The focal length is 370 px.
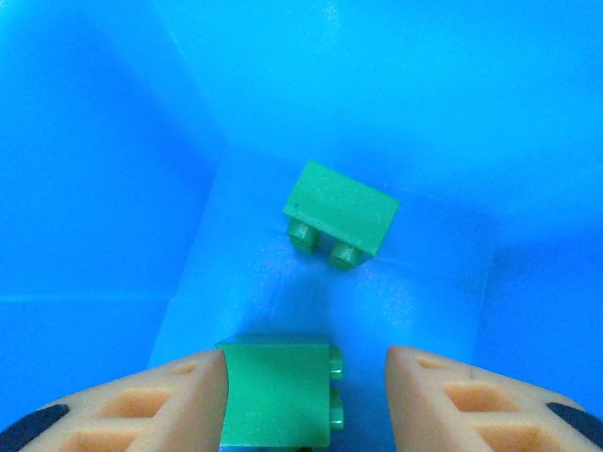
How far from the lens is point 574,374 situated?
0.317 feet

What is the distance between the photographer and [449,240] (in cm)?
15.5

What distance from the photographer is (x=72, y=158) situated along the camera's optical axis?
0.278ft

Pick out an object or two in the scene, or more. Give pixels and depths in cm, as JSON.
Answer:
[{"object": "green brick", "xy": [278, 390], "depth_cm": 11.7}]

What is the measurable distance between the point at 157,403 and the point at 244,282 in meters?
0.086

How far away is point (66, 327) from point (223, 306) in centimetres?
6.5

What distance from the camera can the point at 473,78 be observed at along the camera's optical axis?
0.087 m

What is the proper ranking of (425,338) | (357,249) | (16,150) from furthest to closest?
(425,338)
(357,249)
(16,150)

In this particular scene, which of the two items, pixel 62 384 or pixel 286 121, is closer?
pixel 62 384

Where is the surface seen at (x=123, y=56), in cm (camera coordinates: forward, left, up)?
(9.0, 4.4, 4.2)

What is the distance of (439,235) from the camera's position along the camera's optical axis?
0.511 ft

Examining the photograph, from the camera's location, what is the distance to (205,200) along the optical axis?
0.162m

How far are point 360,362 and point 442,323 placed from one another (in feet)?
0.121

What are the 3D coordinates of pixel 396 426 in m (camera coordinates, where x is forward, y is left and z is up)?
(0.085, -0.022, -0.047)

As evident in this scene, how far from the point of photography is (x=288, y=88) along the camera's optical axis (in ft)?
0.374

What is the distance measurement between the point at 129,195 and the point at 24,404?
2.35 inches

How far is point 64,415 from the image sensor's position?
61mm

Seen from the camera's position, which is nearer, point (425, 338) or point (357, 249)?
point (357, 249)
